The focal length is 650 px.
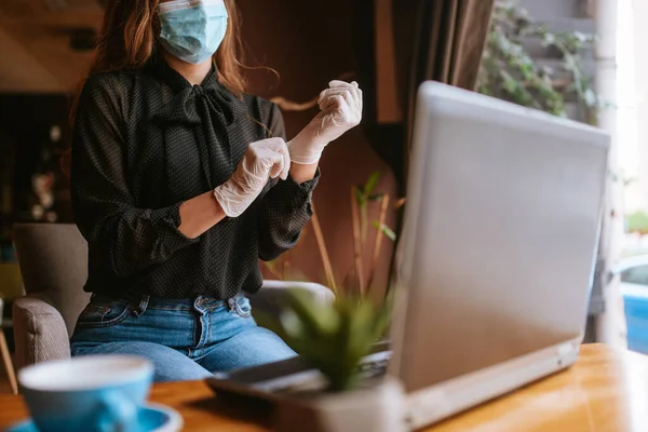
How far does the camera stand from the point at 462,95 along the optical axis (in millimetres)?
591

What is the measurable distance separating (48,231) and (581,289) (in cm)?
134

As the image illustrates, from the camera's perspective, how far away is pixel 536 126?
0.68 metres

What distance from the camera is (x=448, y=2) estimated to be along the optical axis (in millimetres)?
2273

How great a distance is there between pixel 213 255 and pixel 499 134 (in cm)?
79

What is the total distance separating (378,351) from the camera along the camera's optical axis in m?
0.85

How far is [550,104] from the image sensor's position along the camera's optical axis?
98.6 inches

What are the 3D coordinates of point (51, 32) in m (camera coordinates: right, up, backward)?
(-2.37, 1.59, -5.64)

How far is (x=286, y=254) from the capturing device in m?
3.02

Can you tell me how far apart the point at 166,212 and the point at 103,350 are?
0.26 meters

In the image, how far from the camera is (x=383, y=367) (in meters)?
0.77

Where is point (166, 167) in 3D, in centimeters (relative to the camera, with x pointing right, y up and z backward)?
(-32, 10, -131)

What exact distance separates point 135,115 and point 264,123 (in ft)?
1.03

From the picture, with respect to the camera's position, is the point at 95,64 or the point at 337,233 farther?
the point at 337,233

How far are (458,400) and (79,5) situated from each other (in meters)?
5.07

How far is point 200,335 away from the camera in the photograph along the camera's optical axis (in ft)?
3.99

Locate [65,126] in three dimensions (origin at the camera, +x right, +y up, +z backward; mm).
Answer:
(-3125, 1076, -7852)

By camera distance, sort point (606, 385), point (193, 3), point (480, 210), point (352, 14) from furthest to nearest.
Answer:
point (352, 14)
point (193, 3)
point (606, 385)
point (480, 210)

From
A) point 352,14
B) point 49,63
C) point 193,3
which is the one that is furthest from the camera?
point 49,63

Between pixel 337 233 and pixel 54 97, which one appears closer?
pixel 337 233

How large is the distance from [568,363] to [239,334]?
62 centimetres

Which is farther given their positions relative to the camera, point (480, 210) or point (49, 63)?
point (49, 63)

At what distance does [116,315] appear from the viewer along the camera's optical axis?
1.22 meters
